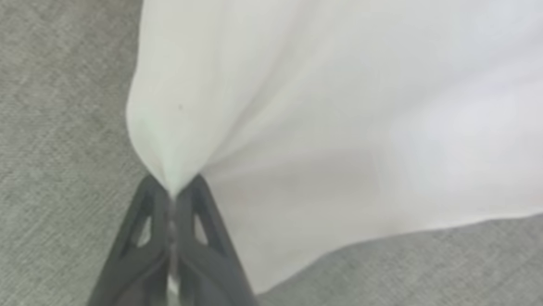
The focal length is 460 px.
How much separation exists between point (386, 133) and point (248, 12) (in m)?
0.05

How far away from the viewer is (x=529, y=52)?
13.0 centimetres

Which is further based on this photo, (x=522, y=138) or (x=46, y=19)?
(x=522, y=138)

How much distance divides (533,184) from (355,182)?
0.05 metres

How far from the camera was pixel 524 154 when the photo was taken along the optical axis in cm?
13.6

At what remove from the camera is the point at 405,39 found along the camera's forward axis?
12.5 cm

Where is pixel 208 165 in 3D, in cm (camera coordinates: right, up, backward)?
(-1.6, -0.3, -11.8)

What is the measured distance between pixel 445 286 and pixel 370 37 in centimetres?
7.4

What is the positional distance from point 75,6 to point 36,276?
0.08 meters

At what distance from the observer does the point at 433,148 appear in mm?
134

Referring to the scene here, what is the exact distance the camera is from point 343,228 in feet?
0.44

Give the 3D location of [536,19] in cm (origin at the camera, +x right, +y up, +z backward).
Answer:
(6.7, 3.4, -12.8)

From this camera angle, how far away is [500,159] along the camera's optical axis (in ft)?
0.45

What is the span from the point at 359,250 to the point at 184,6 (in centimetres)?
8.3

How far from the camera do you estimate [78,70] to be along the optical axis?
118mm

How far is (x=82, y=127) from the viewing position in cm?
12.0

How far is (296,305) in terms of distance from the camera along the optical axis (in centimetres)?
13.6

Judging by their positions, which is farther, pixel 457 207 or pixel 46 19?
pixel 457 207

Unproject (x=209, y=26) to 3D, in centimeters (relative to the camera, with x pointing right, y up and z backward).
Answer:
(-1.6, 3.3, -11.6)

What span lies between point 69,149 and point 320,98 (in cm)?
7.0
